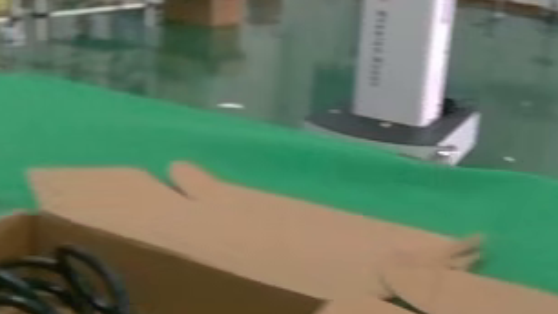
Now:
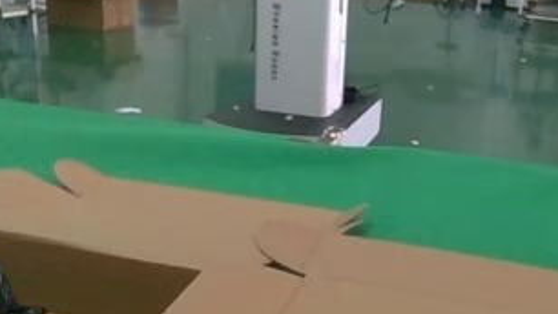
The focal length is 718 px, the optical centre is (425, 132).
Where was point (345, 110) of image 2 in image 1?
[442, 121]
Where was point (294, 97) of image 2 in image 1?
[393, 105]
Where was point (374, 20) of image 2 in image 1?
[475, 32]
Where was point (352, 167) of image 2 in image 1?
[462, 188]
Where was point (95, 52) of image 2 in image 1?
[202, 46]
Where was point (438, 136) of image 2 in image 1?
[531, 153]
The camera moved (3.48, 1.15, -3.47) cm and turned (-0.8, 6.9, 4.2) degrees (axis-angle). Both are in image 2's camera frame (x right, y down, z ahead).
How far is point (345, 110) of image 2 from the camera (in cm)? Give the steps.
Same point in image 1: (442, 121)
Lens distortion: small
Without the rotation = (442, 121) rotated by (0.8, -6.9, -4.2) degrees = (354, 113)
Disparity in x = 354 - 345 = 9 px, too small to triangulate
Depth ≈ 276.1 cm
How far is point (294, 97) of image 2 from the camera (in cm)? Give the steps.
Same point in image 1: (393, 105)
Lens distortion: small
Without the rotation = (393, 105) rotated by (0.8, -6.9, -4.2) degrees = (303, 100)
Disparity in x = 303 - 294 = 9 px, too small to triangulate
Depth ≈ 261.1 cm
